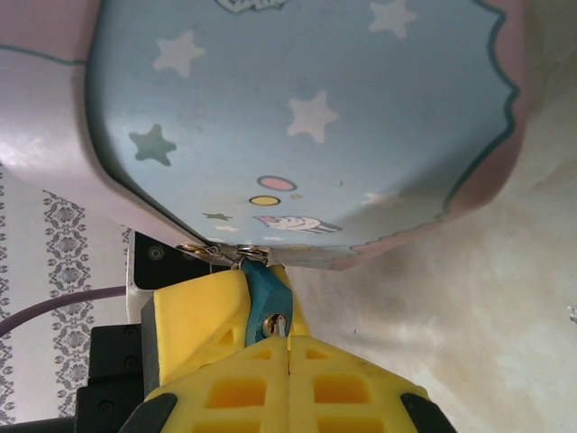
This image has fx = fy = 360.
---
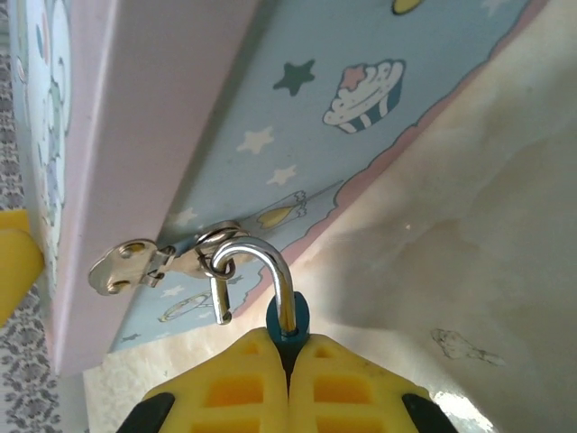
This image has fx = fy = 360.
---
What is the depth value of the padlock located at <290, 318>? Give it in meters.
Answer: 0.087m.
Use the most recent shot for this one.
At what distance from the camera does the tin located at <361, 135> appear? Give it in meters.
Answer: 0.079m.
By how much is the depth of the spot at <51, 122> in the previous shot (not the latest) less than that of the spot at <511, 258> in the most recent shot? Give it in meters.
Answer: 0.022m.
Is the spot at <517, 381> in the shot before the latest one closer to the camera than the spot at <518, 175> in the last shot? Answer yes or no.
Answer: No.
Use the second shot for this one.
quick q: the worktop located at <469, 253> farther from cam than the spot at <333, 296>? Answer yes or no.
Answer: No.
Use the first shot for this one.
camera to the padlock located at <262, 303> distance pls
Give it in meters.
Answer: 0.105m.
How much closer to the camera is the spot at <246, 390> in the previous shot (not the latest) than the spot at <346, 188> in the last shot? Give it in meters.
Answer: 0.025m.
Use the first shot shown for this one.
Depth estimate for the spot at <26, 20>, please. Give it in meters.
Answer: 0.046m.
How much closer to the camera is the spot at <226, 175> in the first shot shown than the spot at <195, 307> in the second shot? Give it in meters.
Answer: 0.069m.
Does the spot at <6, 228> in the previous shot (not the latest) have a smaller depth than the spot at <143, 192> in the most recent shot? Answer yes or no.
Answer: No.
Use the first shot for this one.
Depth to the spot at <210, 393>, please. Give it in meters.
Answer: 0.068m.
